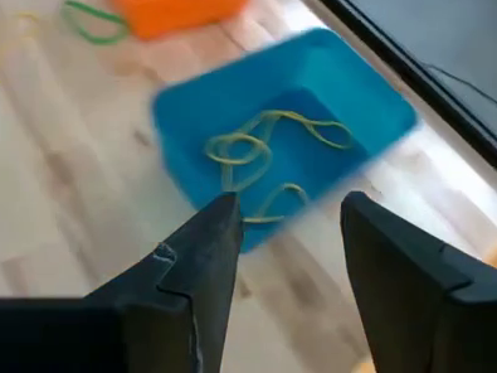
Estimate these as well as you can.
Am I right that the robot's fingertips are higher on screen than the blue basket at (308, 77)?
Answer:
No.
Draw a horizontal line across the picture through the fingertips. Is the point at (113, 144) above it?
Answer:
Yes.
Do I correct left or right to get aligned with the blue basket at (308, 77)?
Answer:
Aligning the TCP with the blue basket requires a shift to the right.
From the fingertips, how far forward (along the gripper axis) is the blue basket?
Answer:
Ignoring sideways offset, the blue basket is ahead of the fingertips along the gripper's axis by 29.9cm.
